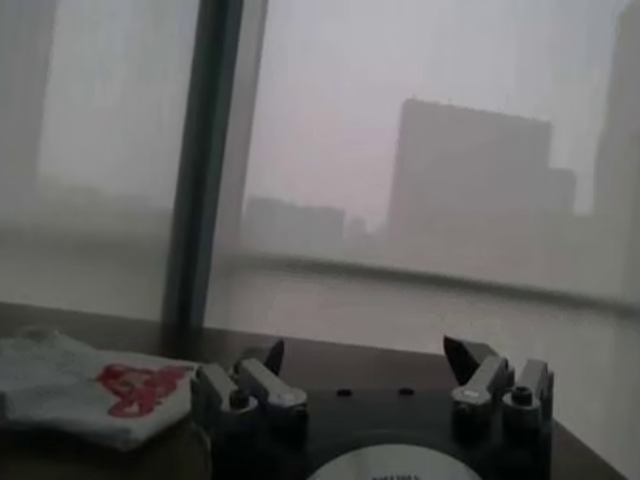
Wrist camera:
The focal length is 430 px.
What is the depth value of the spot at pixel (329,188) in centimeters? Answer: 107.4 cm
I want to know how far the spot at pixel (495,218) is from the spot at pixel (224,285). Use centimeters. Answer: 69.9 cm
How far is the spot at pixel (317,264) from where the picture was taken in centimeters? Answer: 105.8 cm
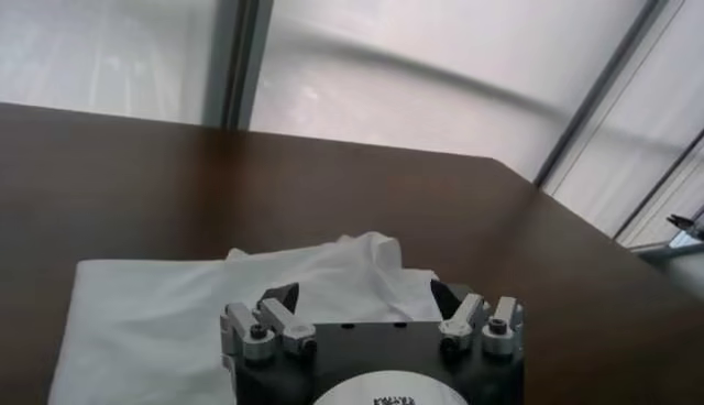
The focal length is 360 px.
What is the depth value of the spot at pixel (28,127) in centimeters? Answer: 39.1 cm
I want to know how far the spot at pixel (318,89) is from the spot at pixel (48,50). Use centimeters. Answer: 46.2 cm
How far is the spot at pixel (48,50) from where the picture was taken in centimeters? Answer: 55.1 cm
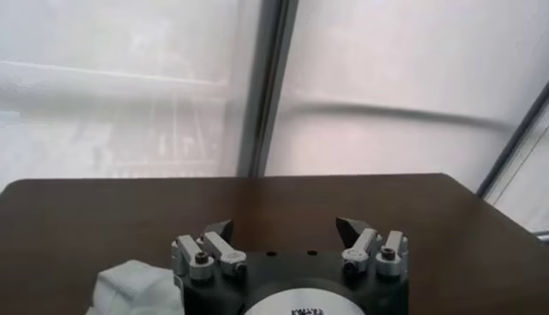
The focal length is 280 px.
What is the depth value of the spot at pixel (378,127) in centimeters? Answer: 100.8 cm
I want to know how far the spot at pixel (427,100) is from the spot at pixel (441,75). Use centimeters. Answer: 9.3 cm
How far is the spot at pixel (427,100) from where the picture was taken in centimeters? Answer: 101.6 cm
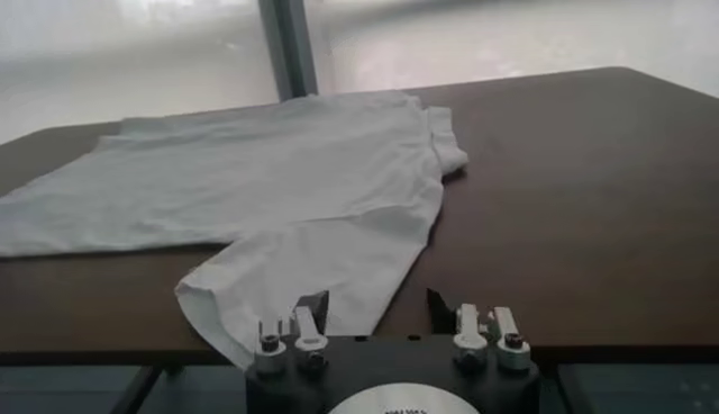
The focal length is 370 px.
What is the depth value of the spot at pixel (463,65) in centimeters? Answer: 87.3 cm
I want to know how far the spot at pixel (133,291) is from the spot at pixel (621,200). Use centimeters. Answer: 42.0 cm
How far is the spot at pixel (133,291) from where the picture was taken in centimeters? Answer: 28.6 cm
